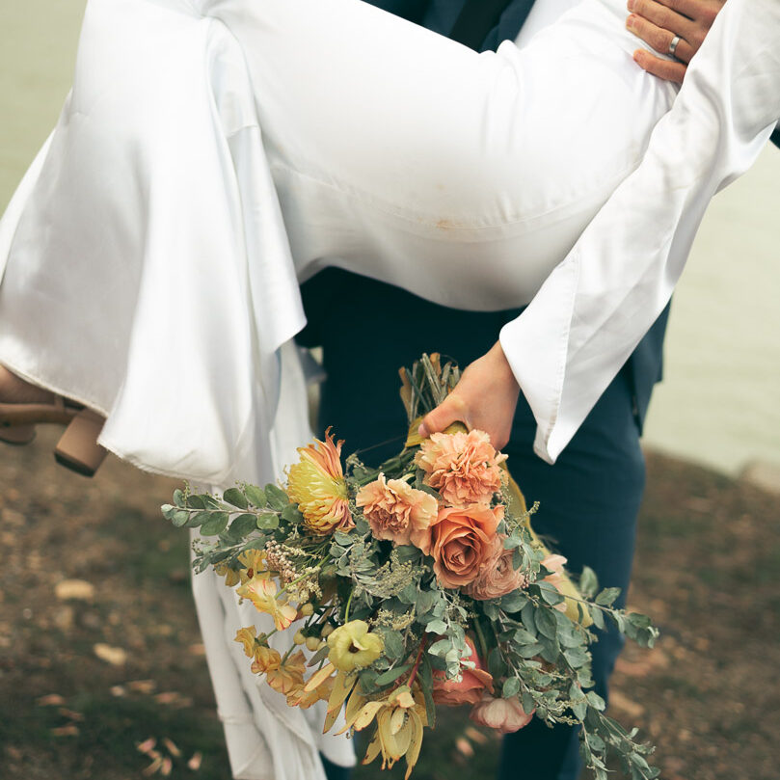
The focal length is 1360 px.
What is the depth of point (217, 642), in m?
1.354
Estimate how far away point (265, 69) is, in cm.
117.7
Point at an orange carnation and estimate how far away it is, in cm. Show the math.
Position in the image: (461, 467)
Endpoints: (419, 447), (500, 484)
Size in the image = √((500 - 419)² + (484 - 447)²) = 89 px
Actual size ≈ 7.1 cm
Distance = focal length · actual size / size in the image = 1360 · 7.1 / 89 = 108.5 cm
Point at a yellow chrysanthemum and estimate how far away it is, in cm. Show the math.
Position in the image: (320, 487)
Endpoints: (314, 440), (326, 533)
Size in the image = √((326 - 314)² + (533 - 440)²) = 94 px
Actual size ≈ 7.6 cm
Distance = focal length · actual size / size in the image = 1360 · 7.6 / 94 = 110.0 cm
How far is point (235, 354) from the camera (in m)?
1.176
